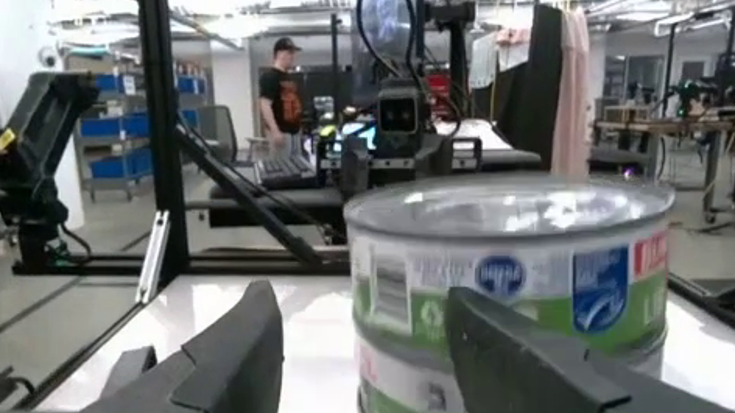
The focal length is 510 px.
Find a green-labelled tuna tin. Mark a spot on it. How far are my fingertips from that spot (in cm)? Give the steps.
Where the fingertips would meet: pixel (371, 306), depth ≈ 10.9 cm
Green-labelled tuna tin: pixel (545, 240), depth ≈ 11.2 cm
Forward = object depth − fingertip depth = 11.2 − 10.9 = 0.3 cm
Right of the fingertips ≈ 3.9 cm
Down from the fingertips ≈ -1.4 cm
Distance = √(forward² + right² + down²) = √(0.3² + 3.9² + (-1.4)²) = 4.2 cm
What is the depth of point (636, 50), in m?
5.11
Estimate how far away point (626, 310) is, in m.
0.12
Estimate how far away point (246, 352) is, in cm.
7.4
